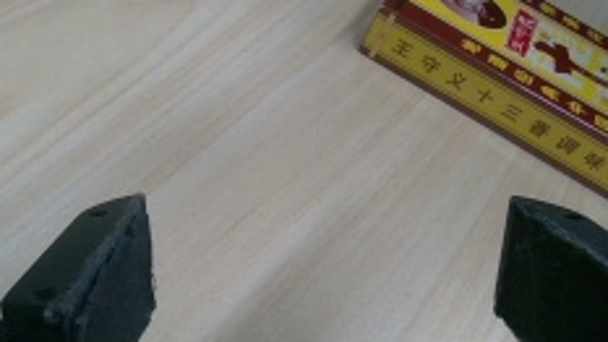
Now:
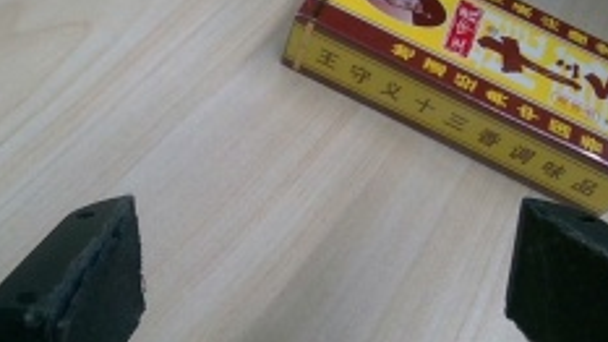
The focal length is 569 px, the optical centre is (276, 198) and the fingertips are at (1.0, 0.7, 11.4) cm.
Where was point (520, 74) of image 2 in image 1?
[569, 75]
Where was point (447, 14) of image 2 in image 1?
[507, 19]
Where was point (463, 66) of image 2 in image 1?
[521, 63]
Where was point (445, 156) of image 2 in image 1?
[498, 144]
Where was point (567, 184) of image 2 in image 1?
[605, 174]
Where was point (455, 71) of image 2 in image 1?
[515, 67]
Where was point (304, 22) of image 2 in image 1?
[386, 13]
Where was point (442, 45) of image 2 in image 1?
[503, 45]
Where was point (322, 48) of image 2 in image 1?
[399, 38]
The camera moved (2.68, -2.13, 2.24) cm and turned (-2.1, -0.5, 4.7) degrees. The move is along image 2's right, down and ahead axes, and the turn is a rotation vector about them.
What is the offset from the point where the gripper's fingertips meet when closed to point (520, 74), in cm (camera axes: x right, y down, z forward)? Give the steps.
Match in image 1: (569, 75)
Lens distortion: small
Without the rotation = (569, 75) rotated by (2.1, 0.5, -4.7) degrees = (566, 28)
Parallax in x = 566 − 520 = 46 px
Pixels from centre = 566 − 276 = 290 px
Depth = (focal length × move right − pixels from centre × move ahead) ÷ parallax = (569 × 2.68 − 290 × 2.24) ÷ 46 = (1524.92 − 649.6) ÷ 46 = 875.32 ÷ 46 = 19.0 cm
Right of the camera = (x − centre x) × depth ÷ focal length = (520 − 276) × 19.0 ÷ 569 = 8.1 cm
Down from the camera = (y − centre y) × depth ÷ focal length = (74 − 198) × 19.0 ÷ 569 = -4.1 cm
Offset = (right, down, depth) − fingertips = (8.1, -4.1, 19.0) − (1.0, 0.7, 11.4) = (7.1, -4.8, 7.6) cm
Would closing now pinch that exact spot? no
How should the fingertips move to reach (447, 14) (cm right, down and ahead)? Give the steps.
Match in image 1: (507, 19)
Lens distortion: small
Without the rotation = (507, 19) rotated by (2.1, 0.5, -4.7) degrees = (499, -24)
Parallax in x = 499 − 447 = 52 px
Pixels from centre = 499 − 276 = 223 px
Depth = (focal length × move right − pixels from centre × move ahead) ÷ parallax = (569 × 2.68 − 223 × 2.24) ÷ 52 = (1524.92 − 499.52) ÷ 52 = 1025.4 ÷ 52 = 19.7 cm
Right of the camera = (x − centre x) × depth ÷ focal length = (447 − 276) × 19.7 ÷ 569 = 5.9 cm
Down from the camera = (y − centre y) × depth ÷ focal length = (14 − 198) × 19.7 ÷ 569 = -6.4 cm
Offset = (right, down, depth) − fingertips = (5.9, -6.4, 19.7) − (1.0, 0.7, 11.4) = (4.9, -7.1, 8.3) cm
Would closing now pinch that exact spot? no
